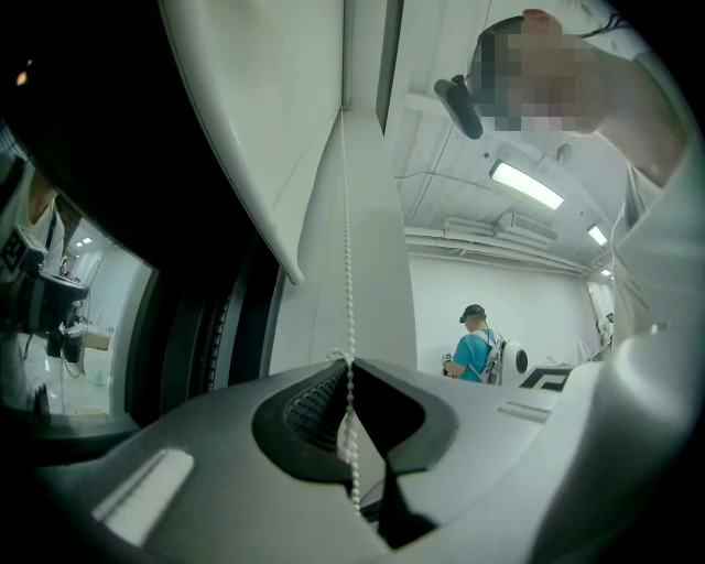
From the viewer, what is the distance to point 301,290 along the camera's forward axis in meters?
0.280

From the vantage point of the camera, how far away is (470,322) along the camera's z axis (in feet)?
4.475

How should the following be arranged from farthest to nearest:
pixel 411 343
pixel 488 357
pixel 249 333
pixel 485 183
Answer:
pixel 485 183 > pixel 488 357 > pixel 411 343 > pixel 249 333

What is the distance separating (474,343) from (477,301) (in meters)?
1.135

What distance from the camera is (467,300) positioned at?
201.6 centimetres

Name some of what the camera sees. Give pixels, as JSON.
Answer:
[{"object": "bead chain", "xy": [347, 219]}]

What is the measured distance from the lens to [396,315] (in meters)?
0.262

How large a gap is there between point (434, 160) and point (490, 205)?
3.328 feet

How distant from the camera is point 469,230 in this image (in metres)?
1.844

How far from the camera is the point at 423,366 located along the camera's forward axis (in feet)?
5.664

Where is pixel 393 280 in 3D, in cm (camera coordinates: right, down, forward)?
(7.7, -0.1, 28.8)

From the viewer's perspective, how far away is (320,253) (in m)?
0.309

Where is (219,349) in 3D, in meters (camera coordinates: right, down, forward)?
(-0.162, 0.086, 0.166)

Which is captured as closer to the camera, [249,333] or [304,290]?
[249,333]

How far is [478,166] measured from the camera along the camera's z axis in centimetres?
122.7

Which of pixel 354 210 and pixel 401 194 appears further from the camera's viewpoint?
pixel 401 194

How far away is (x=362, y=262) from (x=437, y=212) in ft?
6.758

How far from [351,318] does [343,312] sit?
0.059ft
